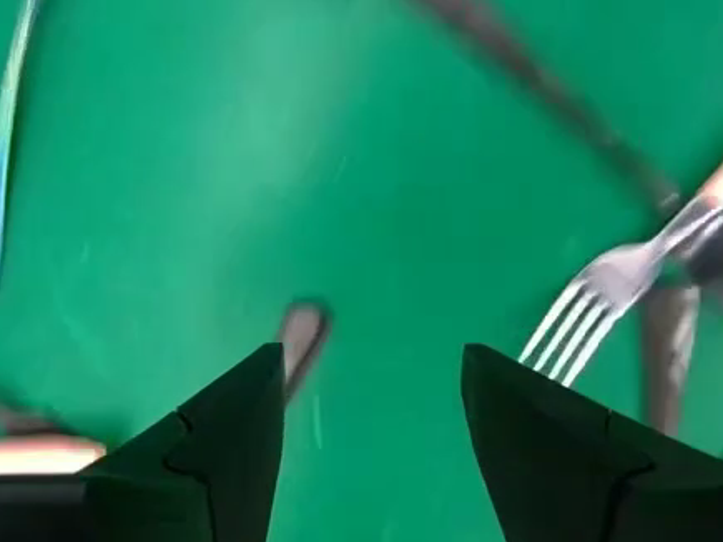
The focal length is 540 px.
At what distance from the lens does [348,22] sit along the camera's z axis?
0.195 m

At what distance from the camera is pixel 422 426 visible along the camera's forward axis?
0.226 metres

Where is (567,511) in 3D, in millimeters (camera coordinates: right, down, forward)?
(26, 31, 70)

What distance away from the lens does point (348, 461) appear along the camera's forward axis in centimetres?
22.9

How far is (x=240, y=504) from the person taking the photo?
0.071m

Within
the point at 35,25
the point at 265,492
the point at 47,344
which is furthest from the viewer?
the point at 47,344

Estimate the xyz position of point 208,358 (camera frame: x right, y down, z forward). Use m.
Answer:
(-0.063, 0.036, 0.218)

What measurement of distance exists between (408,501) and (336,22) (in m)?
0.195

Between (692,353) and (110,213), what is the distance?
23.7cm

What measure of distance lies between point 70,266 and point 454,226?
0.154 metres

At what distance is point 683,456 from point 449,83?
0.163 meters

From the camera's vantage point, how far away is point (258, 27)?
19.4 centimetres

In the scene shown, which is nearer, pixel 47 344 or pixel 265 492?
pixel 265 492

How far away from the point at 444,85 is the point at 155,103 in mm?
108

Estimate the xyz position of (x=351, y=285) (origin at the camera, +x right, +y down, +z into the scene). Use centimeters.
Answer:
(-0.4, 0.6, 21.4)

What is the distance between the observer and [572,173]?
0.208m

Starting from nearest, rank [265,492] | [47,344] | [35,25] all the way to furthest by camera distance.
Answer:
[265,492], [35,25], [47,344]

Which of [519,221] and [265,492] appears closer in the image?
[265,492]

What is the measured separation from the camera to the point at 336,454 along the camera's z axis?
0.748ft

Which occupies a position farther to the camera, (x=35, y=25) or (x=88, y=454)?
(x=88, y=454)

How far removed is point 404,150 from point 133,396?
15.0cm

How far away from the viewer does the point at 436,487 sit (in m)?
0.232

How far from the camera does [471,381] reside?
10.3 centimetres
